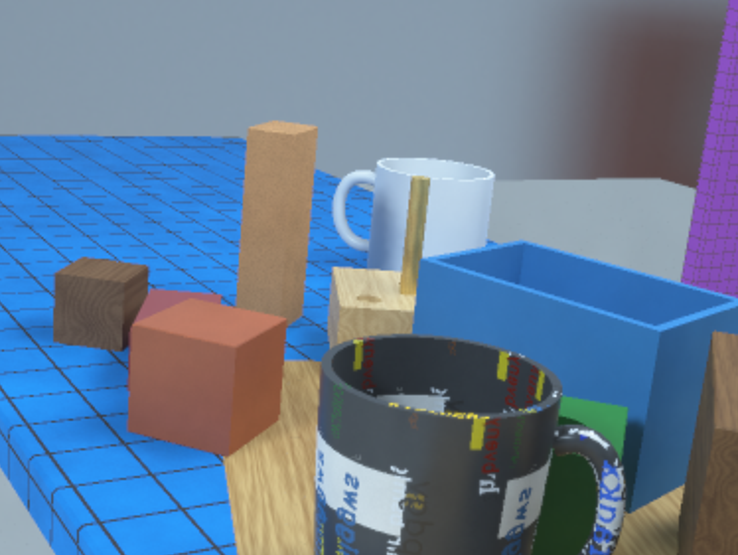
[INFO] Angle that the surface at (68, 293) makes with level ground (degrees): 90
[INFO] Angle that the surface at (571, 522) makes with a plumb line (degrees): 0
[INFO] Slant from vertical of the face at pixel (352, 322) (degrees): 0
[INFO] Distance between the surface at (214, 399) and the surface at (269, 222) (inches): 8
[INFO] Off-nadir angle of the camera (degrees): 75
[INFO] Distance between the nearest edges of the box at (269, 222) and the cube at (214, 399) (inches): 5
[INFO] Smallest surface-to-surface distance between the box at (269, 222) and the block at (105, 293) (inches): 2
